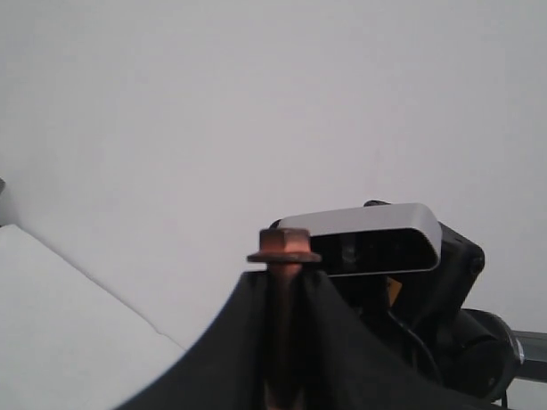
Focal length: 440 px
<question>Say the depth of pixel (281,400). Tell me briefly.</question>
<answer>It's roughly 106 mm from the lens.</answer>
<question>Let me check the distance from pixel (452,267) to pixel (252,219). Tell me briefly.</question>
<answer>They're about 541 mm apart.</answer>
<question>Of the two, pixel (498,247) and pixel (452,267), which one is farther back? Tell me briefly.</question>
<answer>The more distant is pixel (498,247).</answer>
